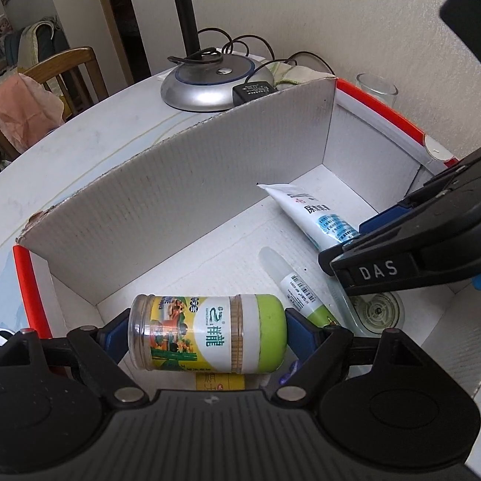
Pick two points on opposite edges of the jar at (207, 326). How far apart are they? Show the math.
True size ≈ 3.8 cm
Edges: (207, 296), (207, 371)
Size in the image = 371 - 296 = 75 px
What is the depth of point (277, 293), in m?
0.220
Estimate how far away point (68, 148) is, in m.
0.372
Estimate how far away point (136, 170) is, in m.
0.166
